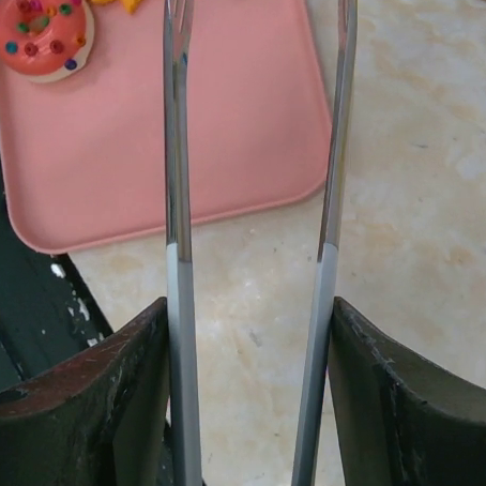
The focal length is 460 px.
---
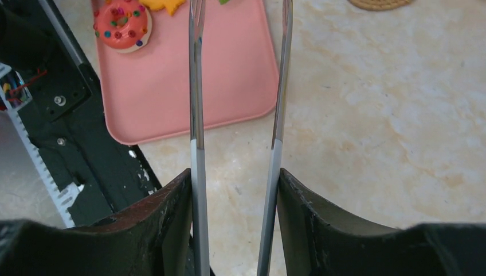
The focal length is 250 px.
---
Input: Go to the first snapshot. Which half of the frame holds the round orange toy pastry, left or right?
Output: left
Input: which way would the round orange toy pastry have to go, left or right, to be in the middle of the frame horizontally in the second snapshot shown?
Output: right
